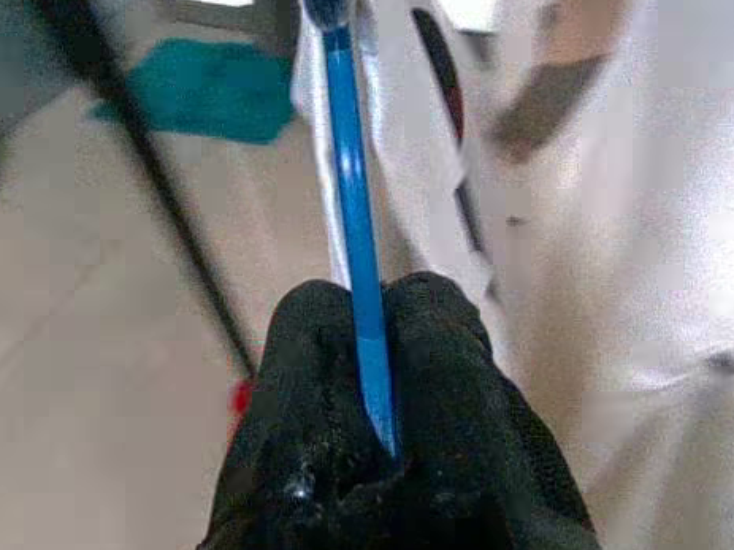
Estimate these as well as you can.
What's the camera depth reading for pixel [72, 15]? 30.8 centimeters.
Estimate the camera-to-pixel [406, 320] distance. 7.9 centimeters.
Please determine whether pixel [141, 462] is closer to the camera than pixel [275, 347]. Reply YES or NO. NO.
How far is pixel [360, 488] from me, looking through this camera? 6.1 centimeters.
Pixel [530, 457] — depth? 6.4 centimeters.
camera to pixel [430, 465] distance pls 6.1 centimeters.
